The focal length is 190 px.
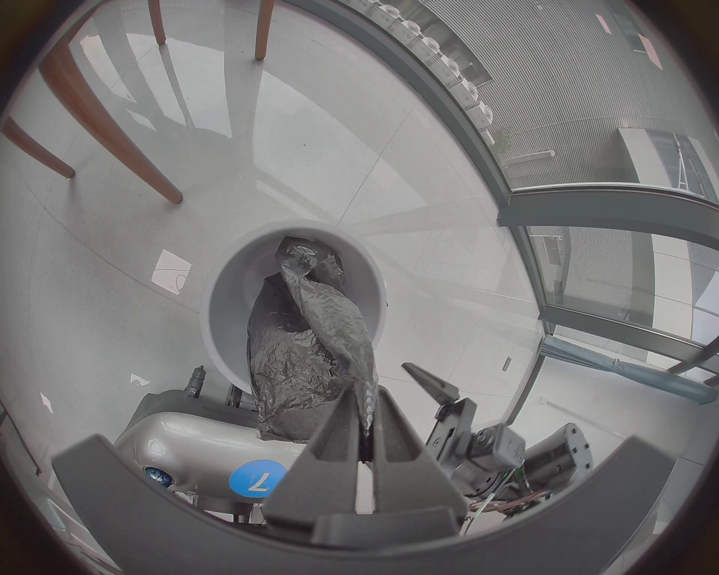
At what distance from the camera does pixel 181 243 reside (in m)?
0.288

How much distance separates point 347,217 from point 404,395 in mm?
609

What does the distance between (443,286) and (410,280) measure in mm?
155

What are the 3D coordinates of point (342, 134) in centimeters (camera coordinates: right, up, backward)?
(-3.9, 36.3, -39.2)

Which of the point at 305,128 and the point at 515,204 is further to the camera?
the point at 515,204

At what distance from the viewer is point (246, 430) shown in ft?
0.703

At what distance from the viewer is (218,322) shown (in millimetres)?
194

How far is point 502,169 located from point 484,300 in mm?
589

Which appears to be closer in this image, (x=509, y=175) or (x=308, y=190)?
(x=308, y=190)

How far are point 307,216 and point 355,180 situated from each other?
0.149 meters

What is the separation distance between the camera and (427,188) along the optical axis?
53.3cm

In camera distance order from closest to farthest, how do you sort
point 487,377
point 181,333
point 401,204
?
point 181,333 → point 401,204 → point 487,377

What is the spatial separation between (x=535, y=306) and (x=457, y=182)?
1.451 meters

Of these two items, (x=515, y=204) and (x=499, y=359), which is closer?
(x=515, y=204)

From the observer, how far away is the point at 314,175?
0.385 m

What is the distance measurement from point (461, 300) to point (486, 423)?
4.855 feet

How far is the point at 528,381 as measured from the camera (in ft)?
5.926

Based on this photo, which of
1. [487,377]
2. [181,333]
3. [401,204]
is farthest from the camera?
[487,377]

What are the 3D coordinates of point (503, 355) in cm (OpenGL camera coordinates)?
(97.1, -46.1, -107.2)

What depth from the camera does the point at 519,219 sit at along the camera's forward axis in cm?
66.5

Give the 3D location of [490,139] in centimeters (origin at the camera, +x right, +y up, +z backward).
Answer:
(50.8, 56.8, -54.5)

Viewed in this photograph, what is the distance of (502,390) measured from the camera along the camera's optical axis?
127.1 cm

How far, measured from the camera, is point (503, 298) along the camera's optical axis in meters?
0.896
